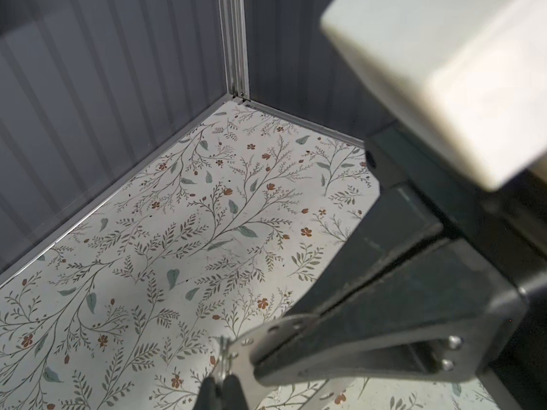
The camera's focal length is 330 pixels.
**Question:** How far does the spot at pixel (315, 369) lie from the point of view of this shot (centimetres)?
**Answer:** 12.4

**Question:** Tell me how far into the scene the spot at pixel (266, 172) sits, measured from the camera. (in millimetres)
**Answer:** 592

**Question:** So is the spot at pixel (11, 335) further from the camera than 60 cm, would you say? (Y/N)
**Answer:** N

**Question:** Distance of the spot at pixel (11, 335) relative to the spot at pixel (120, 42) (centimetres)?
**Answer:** 44.5

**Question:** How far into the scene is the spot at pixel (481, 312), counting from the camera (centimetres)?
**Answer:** 9.0

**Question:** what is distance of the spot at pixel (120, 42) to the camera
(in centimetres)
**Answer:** 50.5

